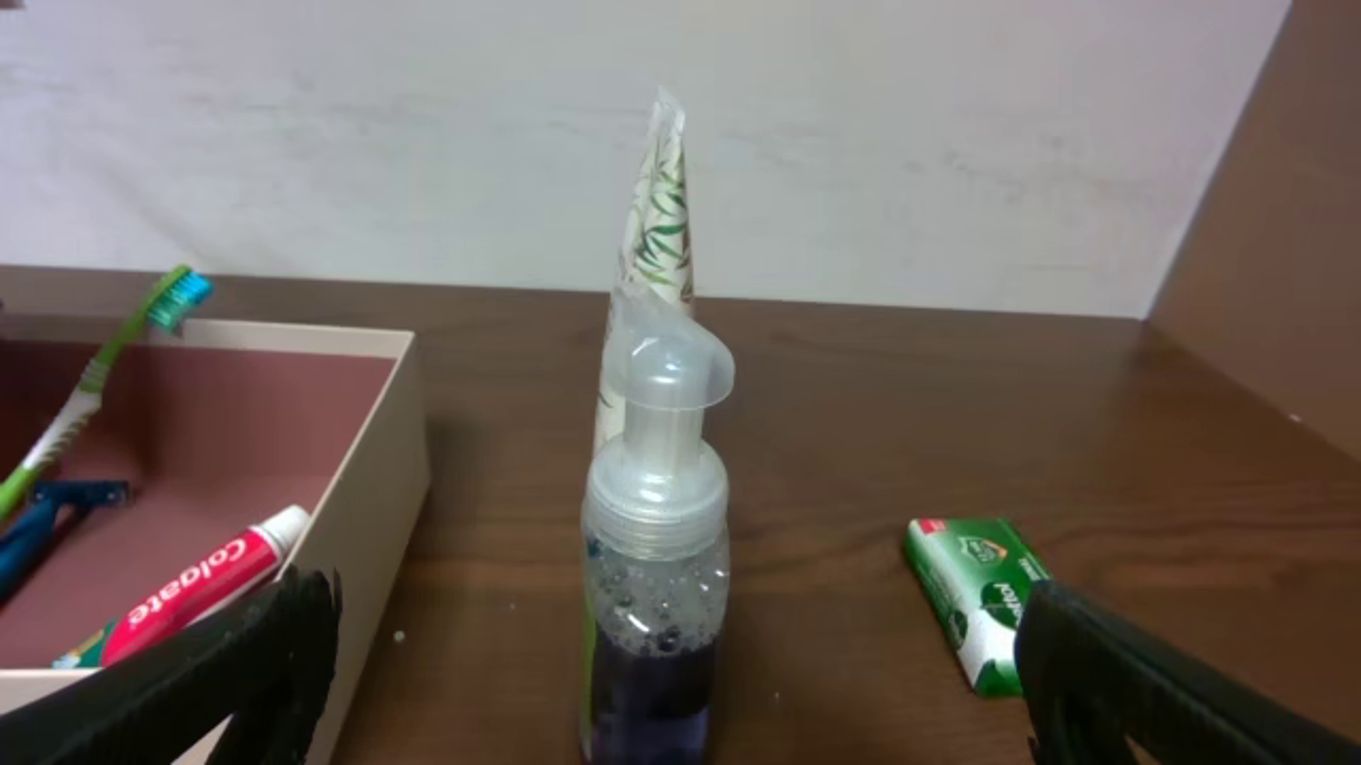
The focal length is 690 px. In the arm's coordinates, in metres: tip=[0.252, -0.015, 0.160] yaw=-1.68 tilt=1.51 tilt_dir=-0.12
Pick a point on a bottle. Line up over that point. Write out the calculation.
Bottle: at (653, 511)
Going straight down, the gripper lands: below the picture
Gap right in the picture ~ -0.004 m
Gap up in the picture ~ 0.078 m
Picture right, in the arm's axes = (cos(yaw), sin(yaw)) = (cos(-1.68), sin(-1.68)) = (-0.109, -0.994)
Picture up, in the arm's axes = (-sin(yaw), cos(yaw)) = (0.994, -0.109)
Move = gap right * picture right + gap up * picture up = -0.004 * (-0.109, -0.994) + 0.078 * (0.994, -0.109) = (0.078, -0.005) m
Target = tip + move = (0.252, -0.015) + (0.078, -0.005) = (0.330, -0.020) m
Distance to move = sqrt(0.078**2 + (-0.005)**2) = 0.078 m
Lined up before moving (within 0.02 m)? 0.078 >= 0.02, so no
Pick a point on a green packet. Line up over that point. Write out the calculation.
Green packet: at (975, 564)
Going straight down, the gripper lands: below the picture
Gap right in the picture ~ 0.145 m
Gap up in the picture ~ 0.173 m
Picture right, in the arm's axes = (cos(yaw), sin(yaw)) = (cos(-1.68), sin(-1.68)) = (-0.109, -0.994)
Picture up, in the arm's axes = (-sin(yaw), cos(yaw)) = (0.994, -0.109)
Move = gap right * picture right + gap up * picture up = 0.145 * (-0.109, -0.994) + 0.173 * (0.994, -0.109) = (0.156, -0.163) m
Target = tip + move = (0.252, -0.015) + (0.156, -0.163) = (0.408, -0.178) m
Distance to move = sqrt(0.156**2 + (-0.163)**2) = 0.226 m
Lined up before moving (within 0.02 m)? 0.226 >= 0.02, so no
